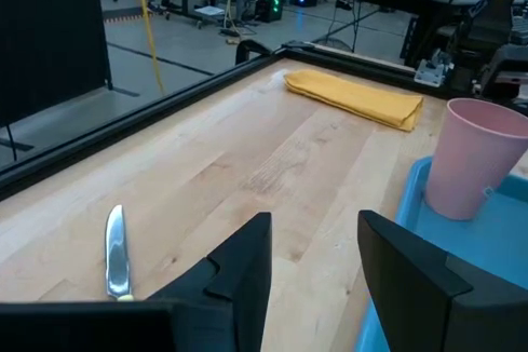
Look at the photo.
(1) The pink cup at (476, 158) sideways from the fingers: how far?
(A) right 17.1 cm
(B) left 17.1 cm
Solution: (A)
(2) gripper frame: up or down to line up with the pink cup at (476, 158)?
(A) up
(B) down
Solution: (B)
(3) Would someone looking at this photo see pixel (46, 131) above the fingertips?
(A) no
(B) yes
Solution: (B)
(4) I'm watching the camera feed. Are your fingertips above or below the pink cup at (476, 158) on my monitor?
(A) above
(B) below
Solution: (B)
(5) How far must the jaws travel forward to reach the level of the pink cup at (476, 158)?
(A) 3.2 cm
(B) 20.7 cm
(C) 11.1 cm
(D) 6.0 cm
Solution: (B)
